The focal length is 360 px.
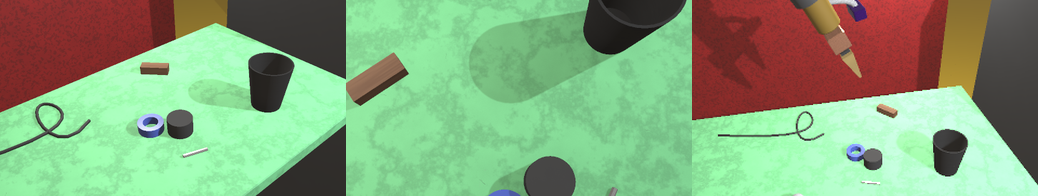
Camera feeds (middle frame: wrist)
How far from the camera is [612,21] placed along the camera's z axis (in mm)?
357

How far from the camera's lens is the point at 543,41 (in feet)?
1.485

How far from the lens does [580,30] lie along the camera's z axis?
45.9 cm

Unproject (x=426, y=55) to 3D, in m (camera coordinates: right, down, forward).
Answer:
(-0.116, -0.053, 0.439)

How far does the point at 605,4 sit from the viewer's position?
0.457 meters

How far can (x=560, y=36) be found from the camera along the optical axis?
1.494ft

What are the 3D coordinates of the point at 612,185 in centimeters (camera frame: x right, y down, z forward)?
(10.6, 10.1, 41.3)

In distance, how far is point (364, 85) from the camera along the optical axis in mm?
404

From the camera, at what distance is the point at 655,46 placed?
459 millimetres

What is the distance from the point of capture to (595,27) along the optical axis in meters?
0.400

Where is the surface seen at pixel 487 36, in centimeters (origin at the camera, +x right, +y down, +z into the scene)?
(-4.1, -7.7, 45.0)

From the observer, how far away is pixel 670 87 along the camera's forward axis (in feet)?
1.465
